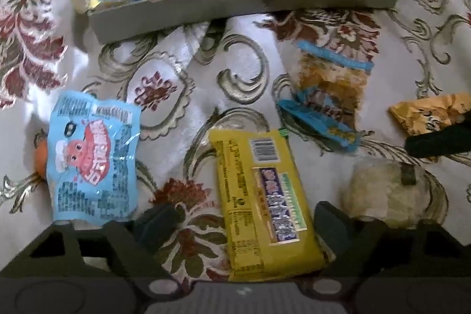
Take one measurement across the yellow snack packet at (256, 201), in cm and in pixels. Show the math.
Physical span ≈ 5.1 cm
Endpoints: (222, 207), (305, 195)
Span in pixels = √((305 − 222)² + (207 − 195)²) = 84 px
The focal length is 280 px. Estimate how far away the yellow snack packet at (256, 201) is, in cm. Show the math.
Distance from the camera = focal length × physical span / span in pixels = 280 × 5.1 / 84 = 17.0 cm
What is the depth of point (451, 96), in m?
0.22
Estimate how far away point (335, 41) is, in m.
0.24
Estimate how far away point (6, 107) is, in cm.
16.3
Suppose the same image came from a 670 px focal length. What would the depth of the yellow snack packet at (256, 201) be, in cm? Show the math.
Distance from the camera = focal length × physical span / span in pixels = 670 × 5.1 / 84 = 40.7 cm
